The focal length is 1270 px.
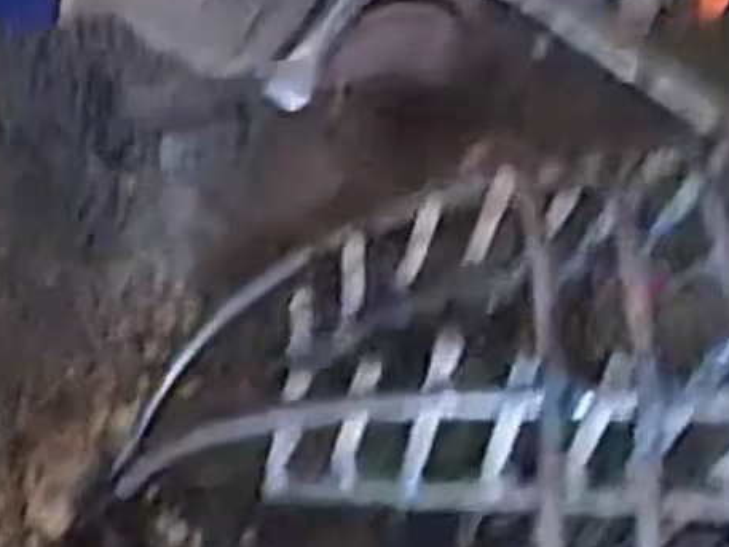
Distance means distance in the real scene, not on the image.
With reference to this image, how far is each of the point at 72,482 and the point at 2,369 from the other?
43 millimetres

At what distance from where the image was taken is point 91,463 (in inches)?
14.82

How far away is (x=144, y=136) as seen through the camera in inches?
17.04

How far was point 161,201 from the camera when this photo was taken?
0.42m

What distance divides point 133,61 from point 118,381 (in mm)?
121

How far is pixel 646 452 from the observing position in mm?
262

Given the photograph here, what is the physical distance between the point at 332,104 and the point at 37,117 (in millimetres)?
101

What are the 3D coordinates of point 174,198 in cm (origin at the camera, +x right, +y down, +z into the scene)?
(-6.4, -2.5, 42.3)

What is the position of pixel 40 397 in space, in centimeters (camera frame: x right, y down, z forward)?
(-9.9, 3.8, 38.3)

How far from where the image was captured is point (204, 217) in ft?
1.37

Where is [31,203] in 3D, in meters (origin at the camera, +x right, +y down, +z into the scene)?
(-0.111, -0.023, 0.418)

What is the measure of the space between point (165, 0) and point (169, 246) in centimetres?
8.6

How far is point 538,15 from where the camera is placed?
1.326ft

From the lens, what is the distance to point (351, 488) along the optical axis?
0.33m

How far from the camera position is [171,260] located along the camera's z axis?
1.348 ft

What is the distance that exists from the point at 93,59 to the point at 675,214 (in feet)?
0.69

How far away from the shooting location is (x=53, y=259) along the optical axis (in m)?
0.41

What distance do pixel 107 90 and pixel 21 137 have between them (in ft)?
0.11
